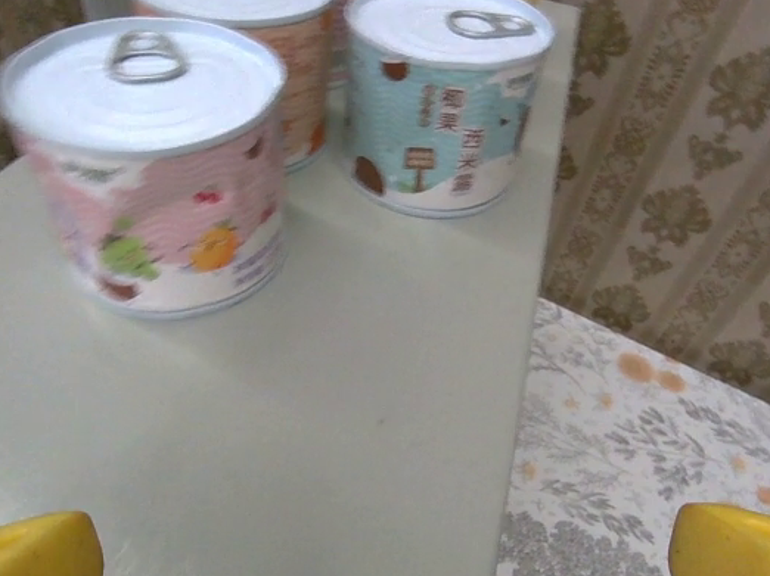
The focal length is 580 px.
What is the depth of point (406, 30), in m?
0.20
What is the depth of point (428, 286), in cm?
20.3
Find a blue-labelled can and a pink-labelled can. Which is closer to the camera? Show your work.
Blue-labelled can: at (444, 55), depth: about 19.1 cm
Pink-labelled can: at (143, 121), depth: about 14.9 cm
Depths: 14.9 < 19.1
Closer to the camera: pink-labelled can
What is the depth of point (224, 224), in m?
0.17
